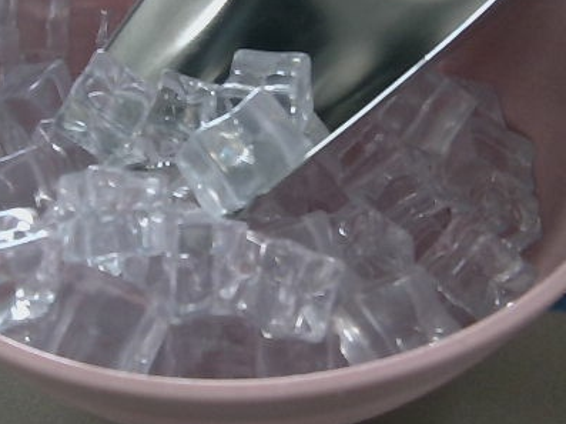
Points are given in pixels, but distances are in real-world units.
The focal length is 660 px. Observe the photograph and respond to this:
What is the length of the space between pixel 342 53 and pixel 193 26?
4.8cm

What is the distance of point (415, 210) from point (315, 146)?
0.04m

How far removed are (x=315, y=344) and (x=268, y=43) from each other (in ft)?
0.30

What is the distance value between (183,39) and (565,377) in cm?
16.0

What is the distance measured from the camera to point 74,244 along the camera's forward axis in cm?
14.8

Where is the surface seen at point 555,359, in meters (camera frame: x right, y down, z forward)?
(0.087, 0.047, 0.224)

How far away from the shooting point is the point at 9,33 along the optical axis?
0.21 meters

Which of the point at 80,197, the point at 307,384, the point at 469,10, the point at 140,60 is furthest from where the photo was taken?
the point at 140,60

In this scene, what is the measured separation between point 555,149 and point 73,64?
6.23 inches

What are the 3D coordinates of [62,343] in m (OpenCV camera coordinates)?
(-0.048, 0.029, 0.144)

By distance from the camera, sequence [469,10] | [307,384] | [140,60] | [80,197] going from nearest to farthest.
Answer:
1. [307,384]
2. [80,197]
3. [469,10]
4. [140,60]

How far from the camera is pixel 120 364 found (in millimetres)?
144

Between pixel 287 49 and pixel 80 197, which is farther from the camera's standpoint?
pixel 287 49

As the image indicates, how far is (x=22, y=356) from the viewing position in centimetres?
12.3

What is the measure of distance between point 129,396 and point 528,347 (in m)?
0.15

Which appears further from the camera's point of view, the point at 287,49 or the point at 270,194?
the point at 287,49

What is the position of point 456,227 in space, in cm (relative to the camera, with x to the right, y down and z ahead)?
(4.7, 0.4, 18.7)

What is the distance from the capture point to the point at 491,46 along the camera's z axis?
0.707 feet

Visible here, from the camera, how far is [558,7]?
7.66 inches

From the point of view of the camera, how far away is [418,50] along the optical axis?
0.602ft

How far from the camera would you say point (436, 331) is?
16.2 cm

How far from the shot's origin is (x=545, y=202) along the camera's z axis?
191 mm

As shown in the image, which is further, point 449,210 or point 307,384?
point 449,210
